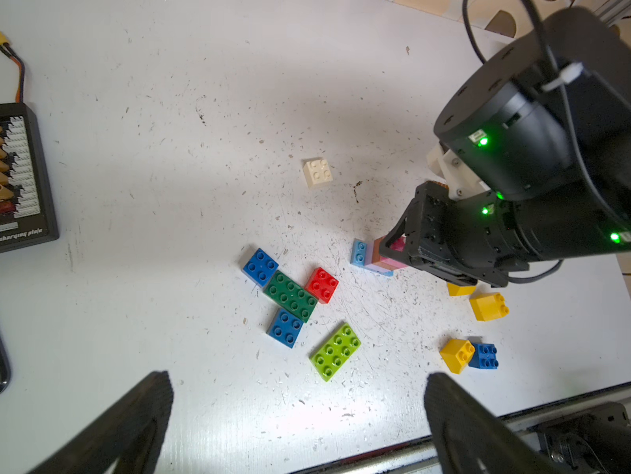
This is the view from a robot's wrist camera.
the spot at [229, 60] distance from lens: 380 millimeters
the spot at [566, 207] range from camera: 164 millimeters
closer to viewer the spot at [378, 94] vs the spot at [97, 241]: the spot at [97, 241]
the spot at [130, 444] camera distance: 72 millimeters
the spot at [49, 209]/the spot at [100, 118] farther from lens: the spot at [100, 118]
